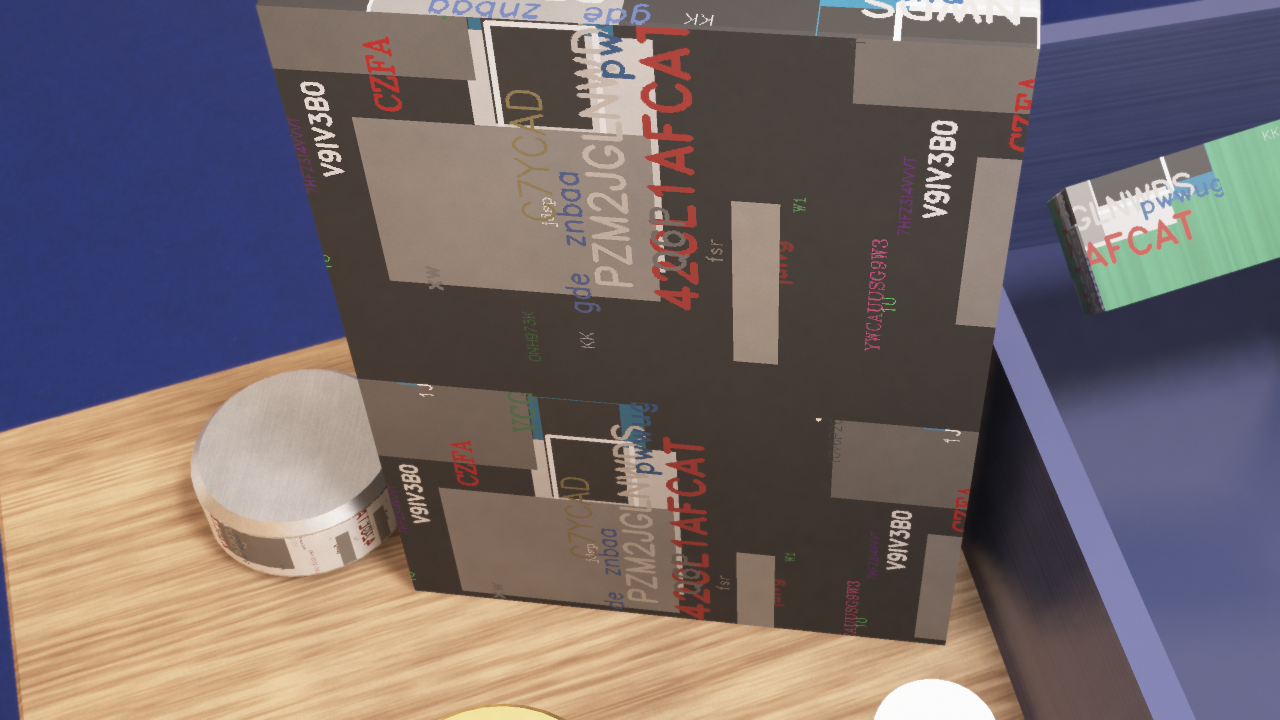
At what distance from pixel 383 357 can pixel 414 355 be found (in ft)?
0.04

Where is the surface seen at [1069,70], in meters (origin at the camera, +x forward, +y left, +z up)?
(0.692, -0.175, 0.118)

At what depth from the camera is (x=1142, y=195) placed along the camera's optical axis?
0.60 m

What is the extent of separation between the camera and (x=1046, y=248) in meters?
0.77

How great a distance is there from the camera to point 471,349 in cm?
54.8

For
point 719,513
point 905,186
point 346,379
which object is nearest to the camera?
point 905,186

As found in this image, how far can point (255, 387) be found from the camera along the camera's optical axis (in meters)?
0.69

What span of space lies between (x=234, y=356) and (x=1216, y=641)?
61.69 inches

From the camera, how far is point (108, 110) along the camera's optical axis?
234.2 centimetres

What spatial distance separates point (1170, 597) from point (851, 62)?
30.3cm

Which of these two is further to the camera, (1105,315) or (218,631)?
(1105,315)

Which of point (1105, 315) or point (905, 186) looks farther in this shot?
point (1105, 315)

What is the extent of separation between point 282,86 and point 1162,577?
1.253 feet

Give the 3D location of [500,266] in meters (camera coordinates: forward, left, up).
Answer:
(0.516, 0.042, 0.028)

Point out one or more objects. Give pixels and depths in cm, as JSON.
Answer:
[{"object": "can", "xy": [293, 475], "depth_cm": 66.3}]

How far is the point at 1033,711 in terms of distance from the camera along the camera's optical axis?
60.3 centimetres

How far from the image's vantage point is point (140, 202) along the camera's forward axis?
7.269 feet

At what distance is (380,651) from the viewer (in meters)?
0.65
